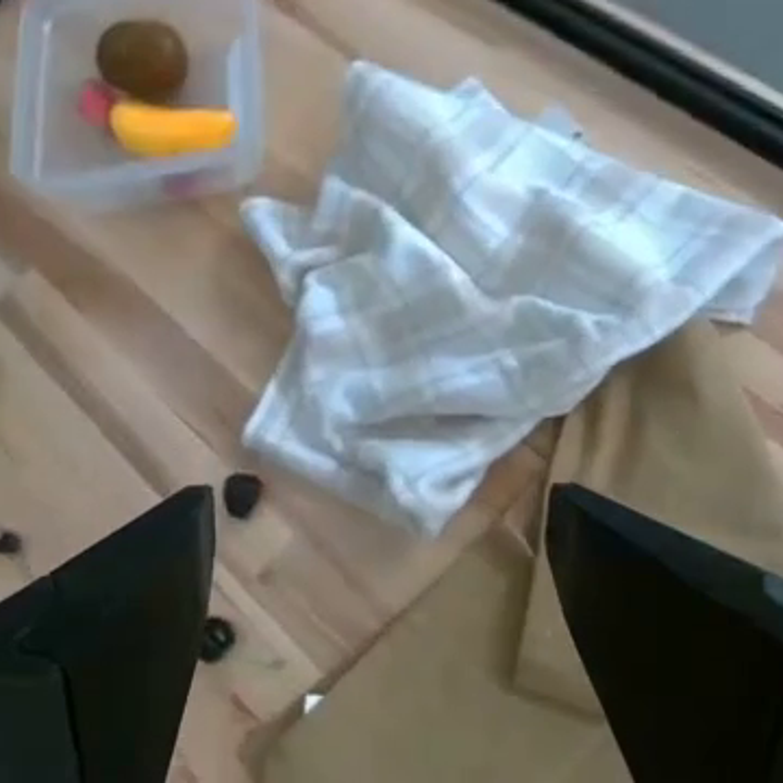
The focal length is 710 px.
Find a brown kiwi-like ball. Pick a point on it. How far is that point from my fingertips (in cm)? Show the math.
Where the fingertips would meet: at (391, 511), depth ≈ 10.9 cm
Brown kiwi-like ball: at (142, 51), depth ≈ 48.9 cm
Ahead = object depth − fingertip depth = 48.9 − 10.9 = 38.0 cm
Right of the fingertips ≈ -13.7 cm
Down from the fingertips ≈ -25.6 cm
Straight-line distance = √(ahead² + right² + down²) = √(38.0² + (-13.7)² + (-25.6)²) = 47.8 cm
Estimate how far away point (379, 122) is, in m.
0.423
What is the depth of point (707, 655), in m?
0.068
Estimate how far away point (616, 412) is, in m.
0.394
